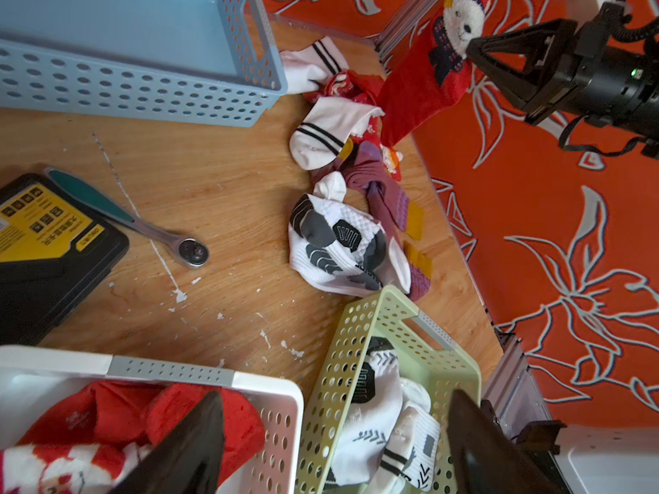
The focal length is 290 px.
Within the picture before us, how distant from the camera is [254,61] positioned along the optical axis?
376 millimetres

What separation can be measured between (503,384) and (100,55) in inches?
31.32

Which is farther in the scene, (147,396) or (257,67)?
(257,67)

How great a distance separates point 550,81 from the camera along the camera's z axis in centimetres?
26.6

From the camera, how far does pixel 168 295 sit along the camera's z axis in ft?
0.952

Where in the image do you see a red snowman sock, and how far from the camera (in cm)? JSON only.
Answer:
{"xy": [422, 88], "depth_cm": 37.1}

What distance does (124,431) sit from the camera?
0.735ft

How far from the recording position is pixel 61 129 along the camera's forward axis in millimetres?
274

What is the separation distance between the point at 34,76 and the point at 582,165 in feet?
2.475

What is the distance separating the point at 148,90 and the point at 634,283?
77.9cm

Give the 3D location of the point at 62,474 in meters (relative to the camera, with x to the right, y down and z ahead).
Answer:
(-0.171, 0.136, 0.195)

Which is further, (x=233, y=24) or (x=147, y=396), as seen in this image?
(x=233, y=24)

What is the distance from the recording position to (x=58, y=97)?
256 millimetres

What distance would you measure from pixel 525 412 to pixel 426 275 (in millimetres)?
373

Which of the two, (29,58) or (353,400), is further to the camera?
(353,400)

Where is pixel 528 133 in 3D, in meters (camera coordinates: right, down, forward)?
(0.395, -0.211, 0.573)

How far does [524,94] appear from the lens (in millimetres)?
293

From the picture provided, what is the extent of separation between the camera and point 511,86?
295 mm
